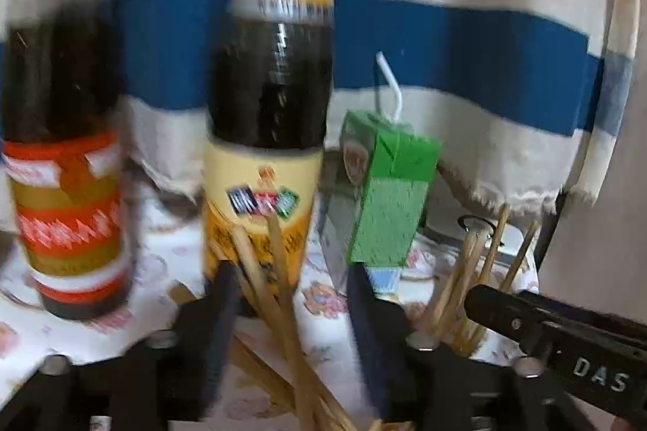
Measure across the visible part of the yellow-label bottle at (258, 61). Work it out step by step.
Physical size ≈ 5.5 cm
Endpoints: (212, 57), (331, 68)
Apparent size = √((331 - 212)² + (68 - 57)²) = 120 px
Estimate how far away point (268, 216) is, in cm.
17.3
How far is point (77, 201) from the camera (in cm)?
14.6
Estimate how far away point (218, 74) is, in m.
0.162
